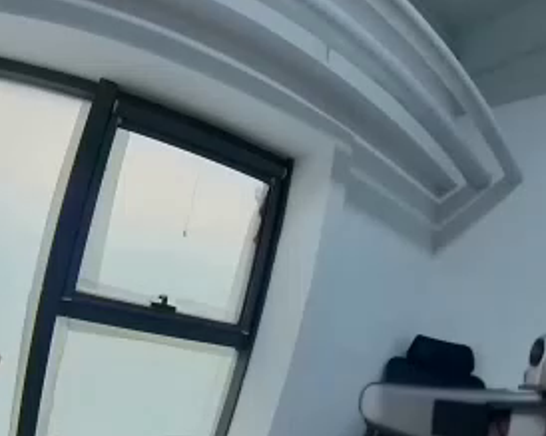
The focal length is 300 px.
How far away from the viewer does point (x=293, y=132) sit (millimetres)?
1336 mm
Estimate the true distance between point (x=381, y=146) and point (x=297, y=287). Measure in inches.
34.9 in
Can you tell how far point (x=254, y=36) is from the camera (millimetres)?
1115 mm
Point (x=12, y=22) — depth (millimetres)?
688 mm
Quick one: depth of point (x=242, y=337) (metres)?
1.323 m
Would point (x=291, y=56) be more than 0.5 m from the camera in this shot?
yes
